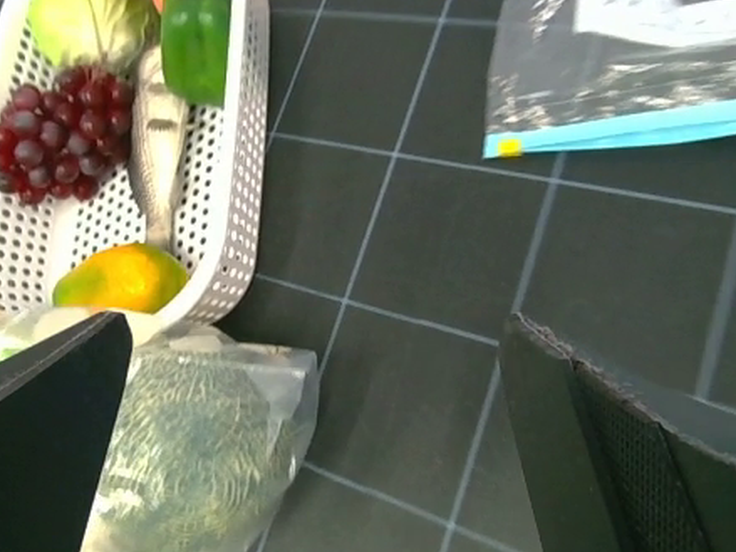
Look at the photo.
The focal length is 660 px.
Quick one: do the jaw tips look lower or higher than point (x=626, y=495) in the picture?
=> higher
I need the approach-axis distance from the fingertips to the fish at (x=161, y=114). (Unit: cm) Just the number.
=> 31.8
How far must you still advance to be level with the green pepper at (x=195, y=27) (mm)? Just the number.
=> 316
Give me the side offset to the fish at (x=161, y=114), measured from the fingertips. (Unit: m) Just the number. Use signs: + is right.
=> -0.121
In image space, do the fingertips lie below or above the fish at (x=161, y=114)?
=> below
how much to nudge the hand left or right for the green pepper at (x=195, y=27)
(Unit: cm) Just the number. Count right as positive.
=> -8.4
